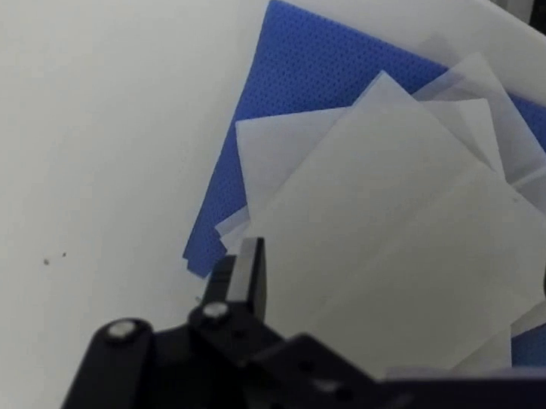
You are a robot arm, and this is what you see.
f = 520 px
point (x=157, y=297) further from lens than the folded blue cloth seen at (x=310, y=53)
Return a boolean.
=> True
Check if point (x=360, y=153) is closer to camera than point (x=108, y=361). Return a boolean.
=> False
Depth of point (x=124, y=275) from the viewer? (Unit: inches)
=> 15.4
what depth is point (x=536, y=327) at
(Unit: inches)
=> 11.9
